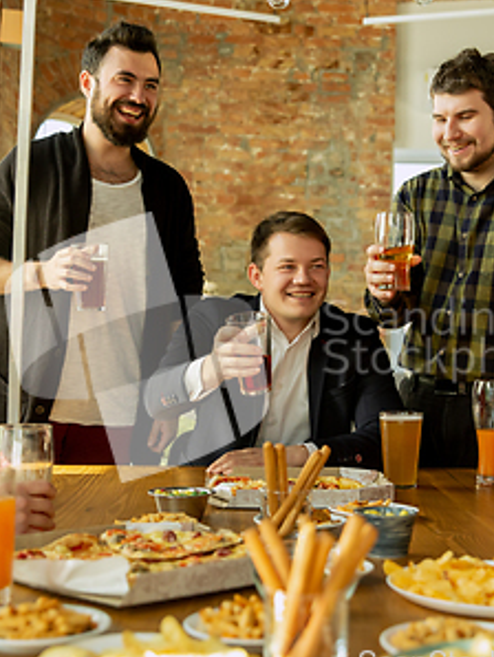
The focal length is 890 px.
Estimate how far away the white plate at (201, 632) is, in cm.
90.6
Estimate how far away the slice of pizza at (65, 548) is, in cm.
115.5
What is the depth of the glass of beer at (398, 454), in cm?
183.2
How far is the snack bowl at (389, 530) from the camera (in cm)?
125.5
